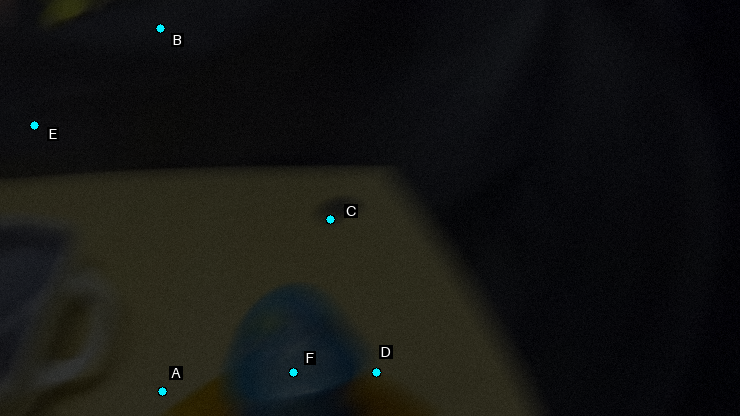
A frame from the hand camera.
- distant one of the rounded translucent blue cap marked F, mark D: Mark D
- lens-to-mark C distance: 21.9 inches
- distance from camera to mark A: 9.7 inches
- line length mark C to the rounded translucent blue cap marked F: 18.8 inches
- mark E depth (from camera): 17.5 inches
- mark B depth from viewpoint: 16.8 inches
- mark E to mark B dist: 14.1 inches
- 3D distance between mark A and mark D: 8.5 inches
